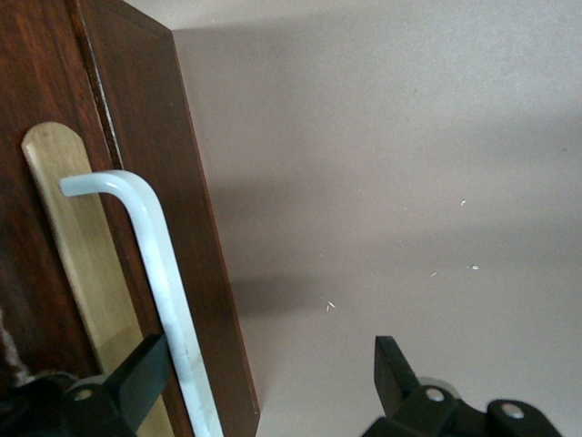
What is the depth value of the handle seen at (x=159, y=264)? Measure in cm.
13.6
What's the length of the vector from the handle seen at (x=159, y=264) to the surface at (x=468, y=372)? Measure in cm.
28.9
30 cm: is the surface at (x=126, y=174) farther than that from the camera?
no
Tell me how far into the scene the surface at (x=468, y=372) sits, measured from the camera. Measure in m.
0.305
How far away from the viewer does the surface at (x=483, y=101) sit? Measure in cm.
24.7
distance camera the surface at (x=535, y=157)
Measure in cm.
25.3
